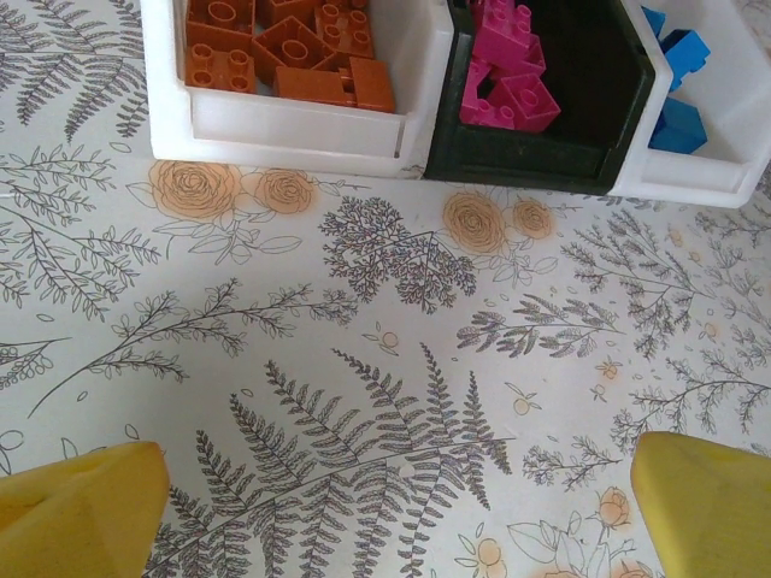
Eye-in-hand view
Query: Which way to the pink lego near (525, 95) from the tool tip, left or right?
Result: right
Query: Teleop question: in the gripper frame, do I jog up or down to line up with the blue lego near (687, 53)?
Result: up
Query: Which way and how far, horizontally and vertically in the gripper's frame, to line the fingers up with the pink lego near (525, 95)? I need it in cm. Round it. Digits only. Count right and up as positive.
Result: [8, 5]
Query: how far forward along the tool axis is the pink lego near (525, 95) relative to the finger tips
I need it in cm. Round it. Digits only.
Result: 25
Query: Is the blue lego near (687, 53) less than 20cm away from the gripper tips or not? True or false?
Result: False.
